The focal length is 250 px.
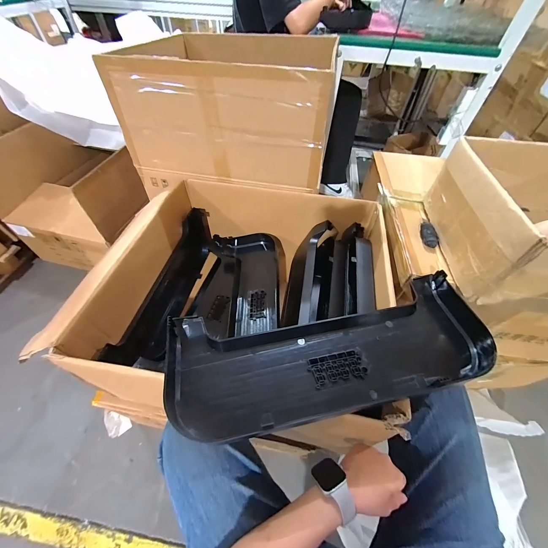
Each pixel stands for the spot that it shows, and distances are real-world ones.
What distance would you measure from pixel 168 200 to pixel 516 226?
72.2 cm

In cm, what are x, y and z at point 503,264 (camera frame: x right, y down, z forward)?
(35.7, -1.4, 38.7)

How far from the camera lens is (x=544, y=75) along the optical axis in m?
1.271

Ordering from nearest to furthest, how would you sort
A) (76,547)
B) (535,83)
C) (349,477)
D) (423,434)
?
1. (349,477)
2. (423,434)
3. (76,547)
4. (535,83)

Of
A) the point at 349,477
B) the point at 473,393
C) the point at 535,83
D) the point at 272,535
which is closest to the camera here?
the point at 272,535

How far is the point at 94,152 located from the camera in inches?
54.10

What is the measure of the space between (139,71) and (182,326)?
0.599 m

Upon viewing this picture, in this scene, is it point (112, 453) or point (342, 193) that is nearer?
point (112, 453)

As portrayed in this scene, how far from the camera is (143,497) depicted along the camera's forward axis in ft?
2.284

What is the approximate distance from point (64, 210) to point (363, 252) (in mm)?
1268

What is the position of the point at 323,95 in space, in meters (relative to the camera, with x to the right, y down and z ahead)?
(0.103, -0.375, 0.522)

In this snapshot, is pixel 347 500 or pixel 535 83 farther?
pixel 535 83

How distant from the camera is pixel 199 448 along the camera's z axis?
0.357m

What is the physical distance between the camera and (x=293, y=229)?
811mm

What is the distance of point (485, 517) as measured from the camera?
357 millimetres

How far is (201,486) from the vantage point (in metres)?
0.338

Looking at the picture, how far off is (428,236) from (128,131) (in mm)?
799

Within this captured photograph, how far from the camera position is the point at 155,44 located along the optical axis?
0.878 m

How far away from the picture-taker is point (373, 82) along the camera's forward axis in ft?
6.642

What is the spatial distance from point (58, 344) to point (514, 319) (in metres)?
0.902

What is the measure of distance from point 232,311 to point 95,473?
2.039 feet

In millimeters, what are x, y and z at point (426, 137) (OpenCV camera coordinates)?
(1084, -976, 1774)

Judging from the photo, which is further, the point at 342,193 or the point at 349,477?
the point at 342,193
